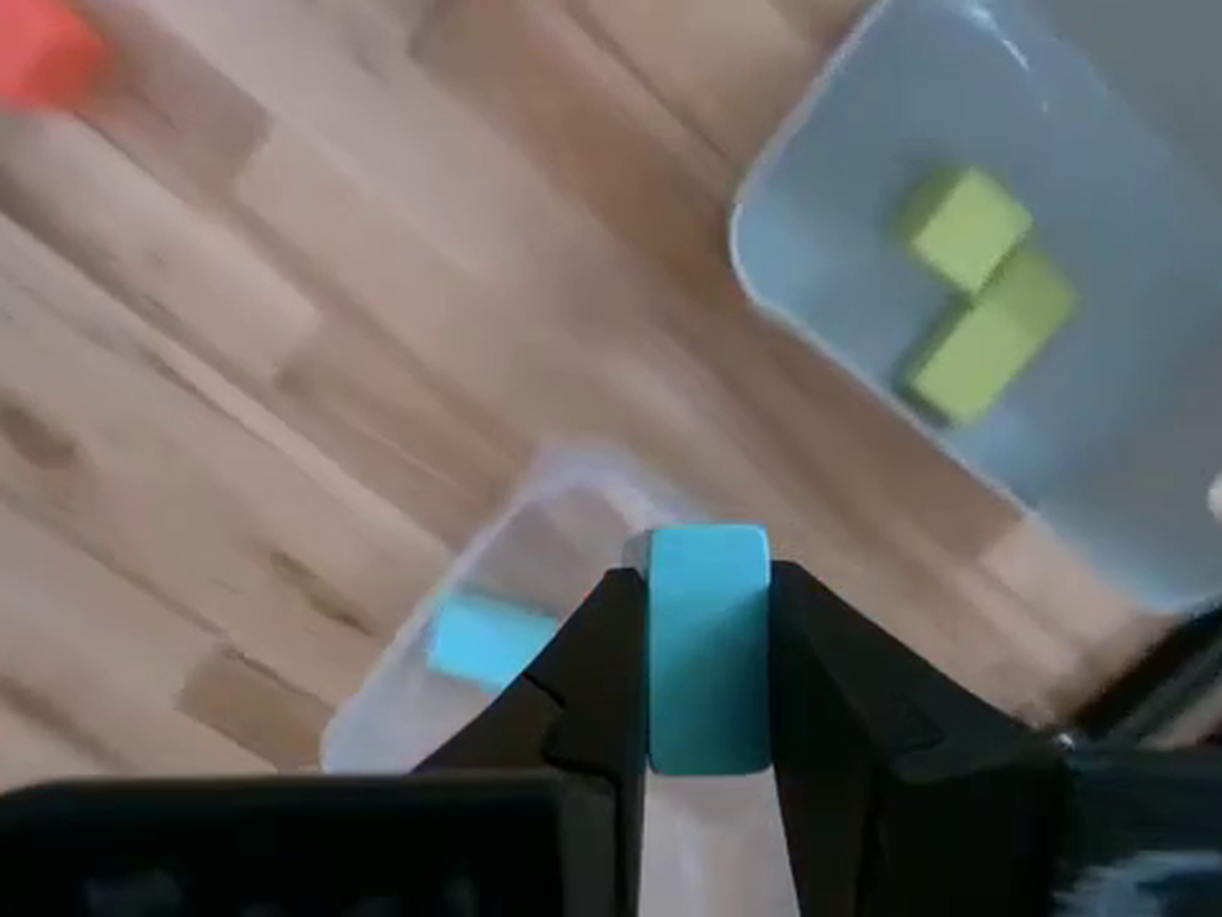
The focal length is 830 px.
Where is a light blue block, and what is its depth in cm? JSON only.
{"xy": [709, 645], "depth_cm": 9.5}
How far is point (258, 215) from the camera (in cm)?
29.0
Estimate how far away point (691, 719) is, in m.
0.09
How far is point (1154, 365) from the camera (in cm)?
31.3
